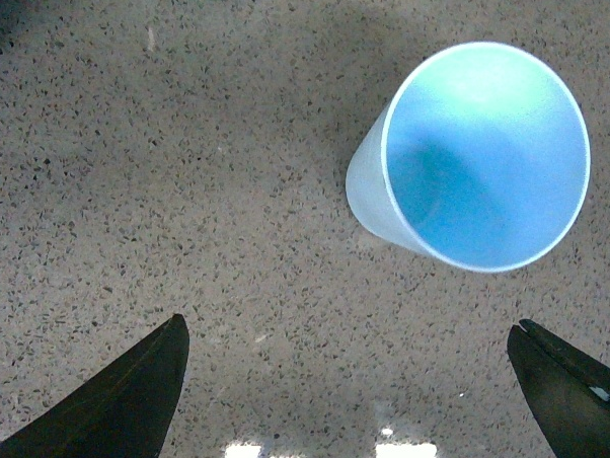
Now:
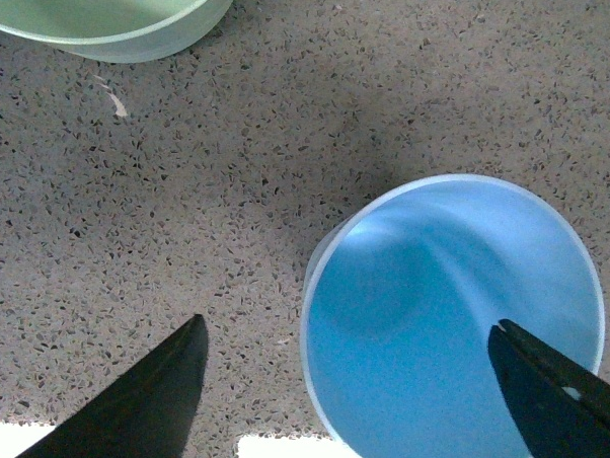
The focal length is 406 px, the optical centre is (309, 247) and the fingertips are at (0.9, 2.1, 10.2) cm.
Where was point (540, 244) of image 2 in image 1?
[536, 112]
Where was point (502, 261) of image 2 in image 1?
[506, 139]
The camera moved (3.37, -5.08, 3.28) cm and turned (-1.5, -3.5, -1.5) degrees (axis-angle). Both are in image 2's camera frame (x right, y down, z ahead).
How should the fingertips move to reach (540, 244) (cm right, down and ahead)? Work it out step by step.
Same point in image 1: (536, 112)
Lens distortion: small
With the camera's turn undone = (536, 112) rotated by (1.5, 3.5, 1.5) degrees = (576, 101)
Parallax in y = 101 − 244 = -143 px
Pixels from centre = 101 − 247 = -146 px
Depth = (focal length × move down − pixels from centre × move ahead) / parallax = (406 × (-5.08) − (-146) × 3.28) / (-143) = (-2062.48 − (-478.88)) / (-143) = -1583.6 / (-143) = 11.1 cm
Right of the camera = (x − centre x) × depth / focal length = (540 − 309) × 11.1 / 406 = 6.3 cm
Down from the camera = (y − centre y) × depth / focal length = (244 − 247) × 11.1 / 406 = -0.1 cm
Offset = (right, down, depth) − fingertips = (6.3, -0.1, 11.1) − (0.9, 2.1, 10.2) = (5.4, -2.2, 0.9) cm
Is that point where the fingertips would close? no
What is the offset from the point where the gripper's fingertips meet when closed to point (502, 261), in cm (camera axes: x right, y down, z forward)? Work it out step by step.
Same point in image 1: (506, 139)
Lens distortion: small
With the camera's turn undone = (506, 139) rotated by (1.5, 3.5, 1.5) degrees = (542, 130)
Parallax in y = 130 − 261 = -131 px
Pixels from centre = 130 − 247 = -117 px
Depth = (focal length × move down − pixels from centre × move ahead) / parallax = (406 × (-5.08) − (-117) × 3.28) / (-131) = (-2062.48 − (-383.76)) / (-131) = -1678.72 / (-131) = 12.8 cm
Right of the camera = (x − centre x) × depth / focal length = (502 − 309) × 12.8 / 406 = 6.1 cm
Down from the camera = (y − centre y) × depth / focal length = (261 − 247) × 12.8 / 406 = 0.4 cm
Offset = (right, down, depth) − fingertips = (6.1, 0.4, 12.8) − (0.9, 2.1, 10.2) = (5.2, -1.7, 2.6) cm
Is that point where the fingertips would close? no
